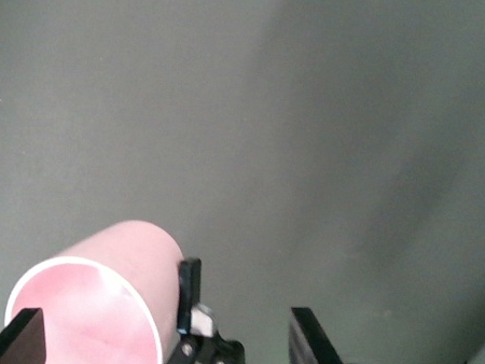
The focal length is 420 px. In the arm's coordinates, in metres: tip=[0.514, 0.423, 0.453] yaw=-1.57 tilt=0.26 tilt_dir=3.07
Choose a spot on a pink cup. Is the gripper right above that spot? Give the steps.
Pink cup: at (106, 293)
Going straight down, the gripper lands at: (181, 99)
Gap right in the picture: about -0.040 m
Gap up in the picture: about -0.044 m
Picture right, in the arm's axes = (cos(yaw), sin(yaw)) = (cos(-1.57), sin(-1.57)) = (0.001, -1.000)
Picture up, in the arm's axes = (-sin(yaw), cos(yaw)) = (1.000, 0.001)
Move = gap right * picture right + gap up * picture up = -0.040 * (0.001, -1.000) + (-0.044) * (1.000, 0.001) = (-0.044, 0.040) m
Target = tip + move = (0.514, 0.423) + (-0.044, 0.040) = (0.470, 0.463) m
Length of the move = sqrt((-0.044)^2 + 0.040^2) = 0.059 m
Lined up (within 0.02 m)? 0.059 >= 0.02, so no
